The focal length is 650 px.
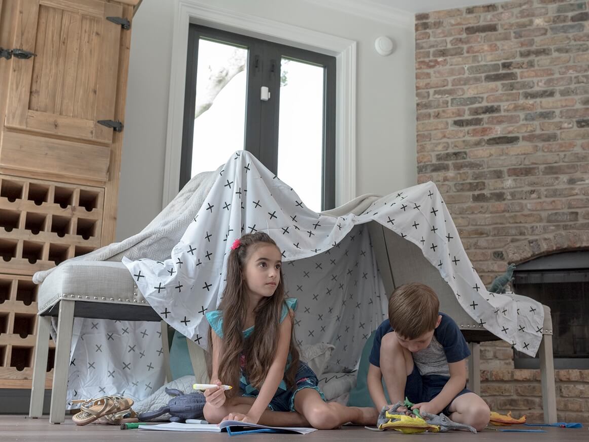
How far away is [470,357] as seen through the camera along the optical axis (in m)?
3.22

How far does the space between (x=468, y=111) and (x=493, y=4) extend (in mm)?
793

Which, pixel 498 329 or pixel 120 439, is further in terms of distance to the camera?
pixel 498 329

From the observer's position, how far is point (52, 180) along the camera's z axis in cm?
296

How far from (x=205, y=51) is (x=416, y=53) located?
4.86 ft

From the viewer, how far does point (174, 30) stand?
4004mm

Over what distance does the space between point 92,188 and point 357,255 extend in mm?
1283

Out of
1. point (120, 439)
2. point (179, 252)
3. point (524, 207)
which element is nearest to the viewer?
point (120, 439)

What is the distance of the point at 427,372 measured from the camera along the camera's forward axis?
88.8 inches

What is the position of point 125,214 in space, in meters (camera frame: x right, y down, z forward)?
(-0.97, -0.04, 3.69)

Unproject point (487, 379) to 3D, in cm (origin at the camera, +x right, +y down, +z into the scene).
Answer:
(117, 96, 392)

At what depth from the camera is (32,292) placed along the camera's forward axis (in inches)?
121

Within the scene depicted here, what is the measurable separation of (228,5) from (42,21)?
1.44 meters

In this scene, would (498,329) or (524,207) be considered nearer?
(498,329)

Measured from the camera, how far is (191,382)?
8.09 feet

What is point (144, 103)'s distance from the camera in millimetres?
3869

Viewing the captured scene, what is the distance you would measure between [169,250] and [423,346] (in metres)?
1.02

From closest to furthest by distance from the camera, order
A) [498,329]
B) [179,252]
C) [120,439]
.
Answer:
[120,439], [179,252], [498,329]

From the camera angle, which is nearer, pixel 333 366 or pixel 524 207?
pixel 333 366

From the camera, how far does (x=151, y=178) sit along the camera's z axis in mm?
3791

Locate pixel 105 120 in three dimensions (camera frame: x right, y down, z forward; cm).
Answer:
(-91, -48, 310)

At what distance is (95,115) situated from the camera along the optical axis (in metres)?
3.09

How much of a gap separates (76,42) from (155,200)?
101 cm
